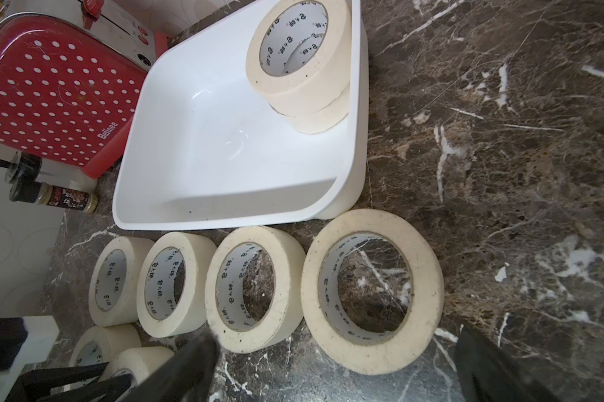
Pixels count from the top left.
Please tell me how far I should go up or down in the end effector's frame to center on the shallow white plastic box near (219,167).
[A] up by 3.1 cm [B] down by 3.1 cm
[B] down by 3.1 cm
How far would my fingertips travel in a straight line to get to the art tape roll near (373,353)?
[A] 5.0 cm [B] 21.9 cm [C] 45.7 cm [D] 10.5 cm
[D] 10.5 cm
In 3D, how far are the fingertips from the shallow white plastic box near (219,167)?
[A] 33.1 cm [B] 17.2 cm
[A] 33.1 cm
